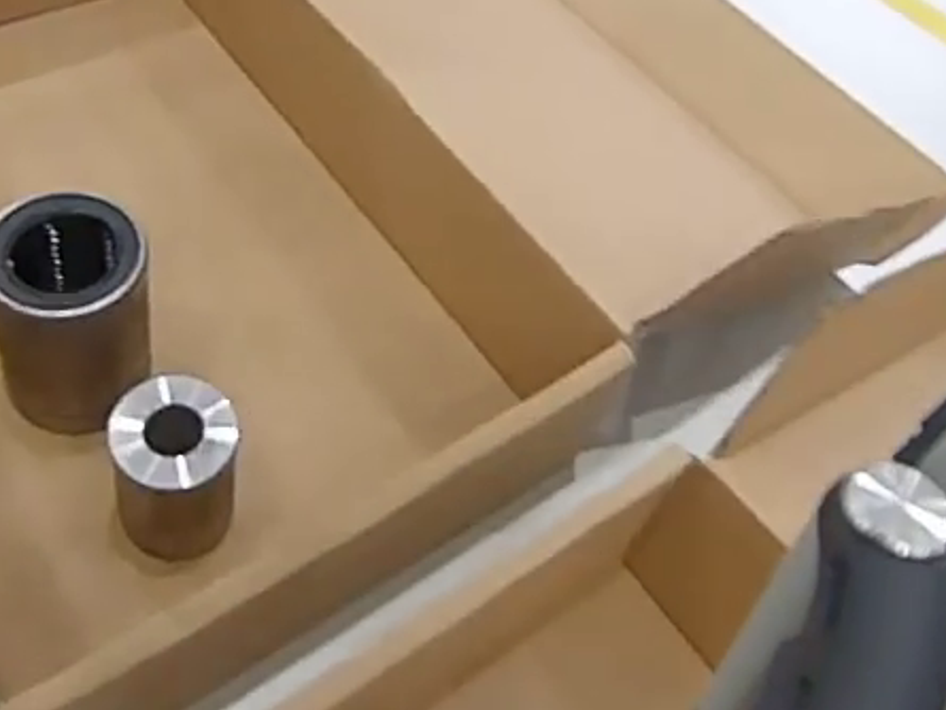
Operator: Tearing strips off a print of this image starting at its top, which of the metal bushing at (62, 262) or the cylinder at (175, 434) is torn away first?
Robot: the metal bushing
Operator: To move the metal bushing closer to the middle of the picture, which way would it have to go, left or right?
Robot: right
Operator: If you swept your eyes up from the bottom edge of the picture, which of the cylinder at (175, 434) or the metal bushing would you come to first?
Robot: the cylinder
